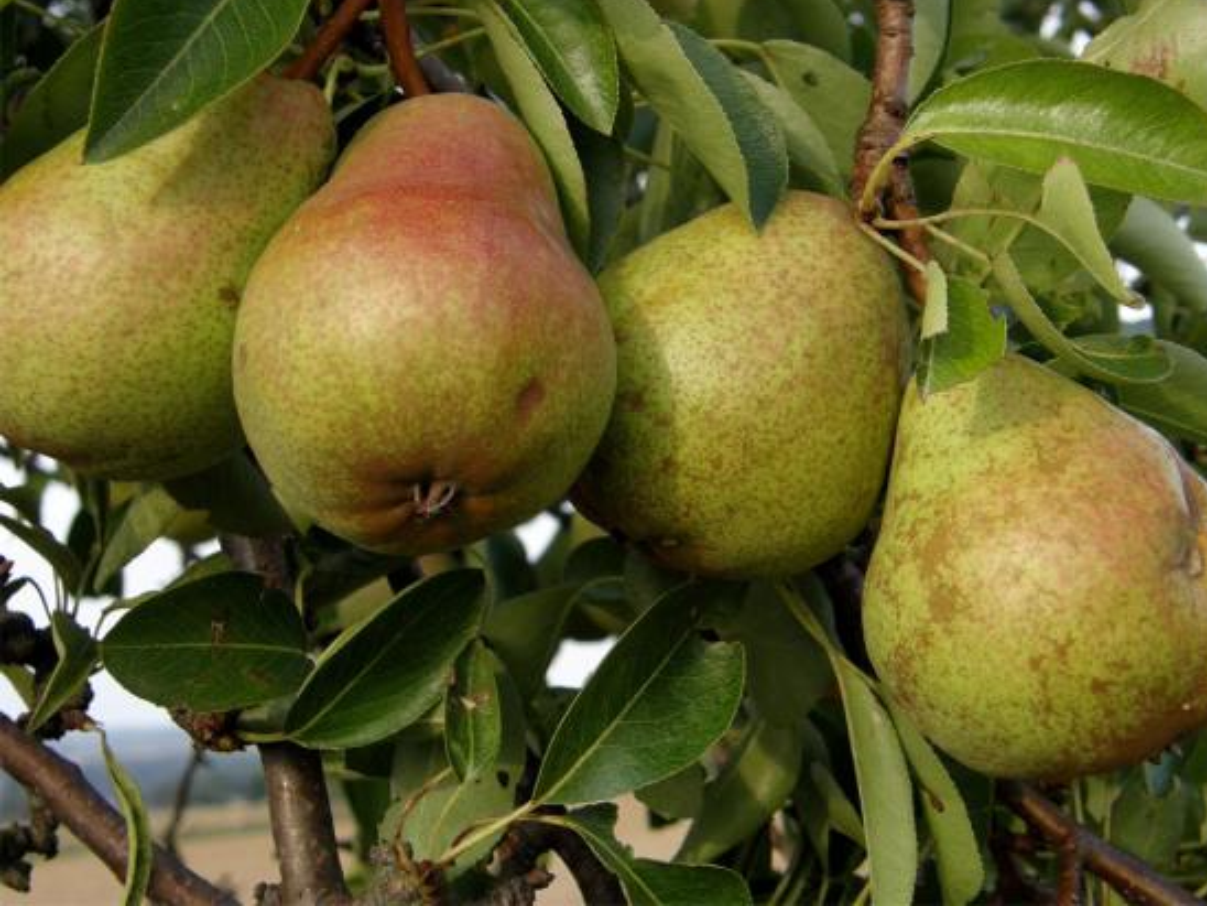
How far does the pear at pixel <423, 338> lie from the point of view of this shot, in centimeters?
45.6
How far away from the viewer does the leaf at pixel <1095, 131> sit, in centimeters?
50.7
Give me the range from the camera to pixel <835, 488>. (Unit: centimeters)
52.9
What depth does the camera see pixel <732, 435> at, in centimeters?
52.0
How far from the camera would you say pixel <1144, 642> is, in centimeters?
49.4
